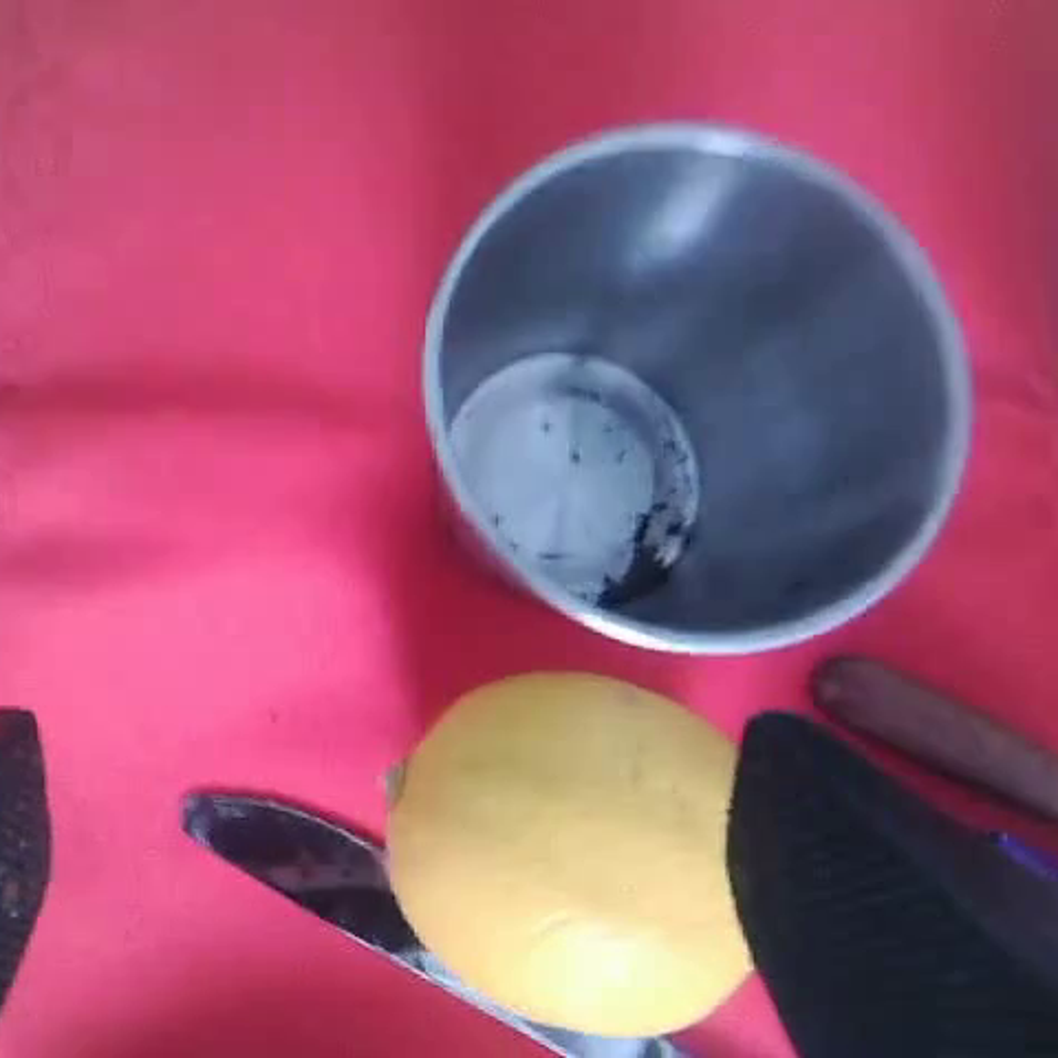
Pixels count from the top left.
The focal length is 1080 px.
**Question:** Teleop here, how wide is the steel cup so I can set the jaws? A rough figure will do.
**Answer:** Around 77 millimetres.

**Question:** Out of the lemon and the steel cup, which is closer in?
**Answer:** The lemon.

